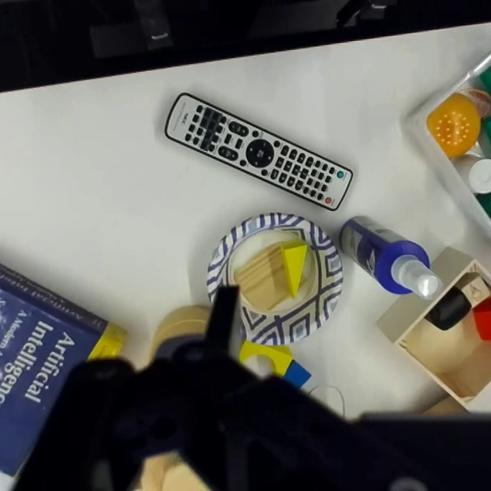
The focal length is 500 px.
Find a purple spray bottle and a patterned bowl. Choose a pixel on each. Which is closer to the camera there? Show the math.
Purple spray bottle: at (381, 253), depth ≈ 46.7 cm
Patterned bowl: at (275, 221), depth ≈ 54.6 cm
Comparison: 46.7 < 54.6
Answer: purple spray bottle
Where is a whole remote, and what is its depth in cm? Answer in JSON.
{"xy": [260, 151], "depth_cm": 54.0}
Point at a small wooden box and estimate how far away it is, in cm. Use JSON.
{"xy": [456, 341], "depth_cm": 64.3}
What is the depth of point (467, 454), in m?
0.086
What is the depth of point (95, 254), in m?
0.548
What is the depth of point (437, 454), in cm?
8.6
